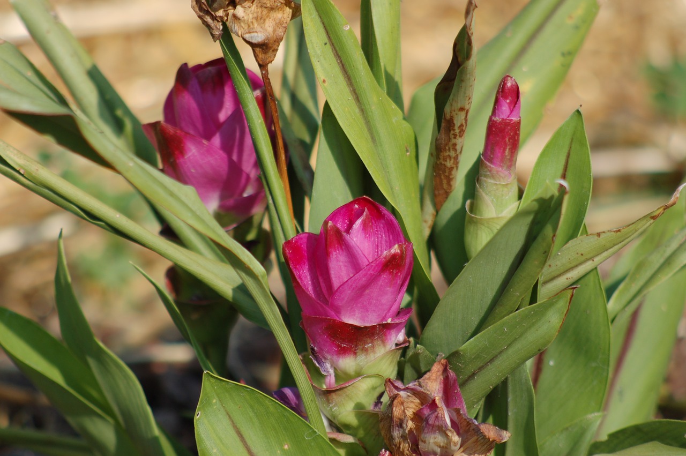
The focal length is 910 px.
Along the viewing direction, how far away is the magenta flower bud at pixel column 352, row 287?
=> It's 42.0 cm away.
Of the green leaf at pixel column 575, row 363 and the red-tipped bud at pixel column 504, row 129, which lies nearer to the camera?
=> Closer: the red-tipped bud
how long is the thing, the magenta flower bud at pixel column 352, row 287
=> Estimated 8.7 cm.
